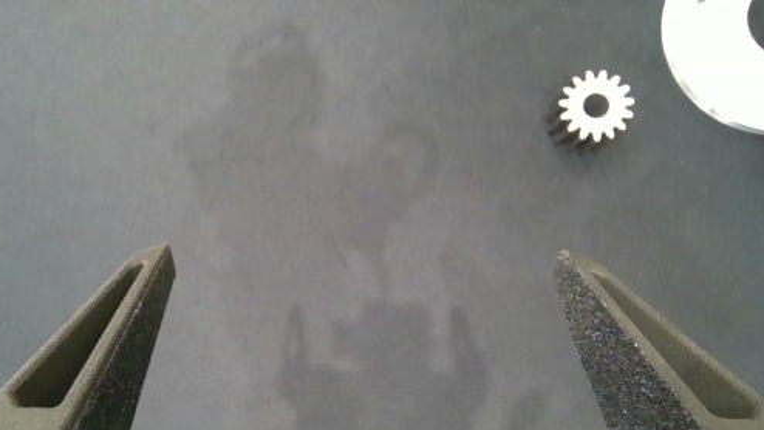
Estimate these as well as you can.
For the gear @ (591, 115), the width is 4 cm.
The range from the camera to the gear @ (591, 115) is 30 cm.
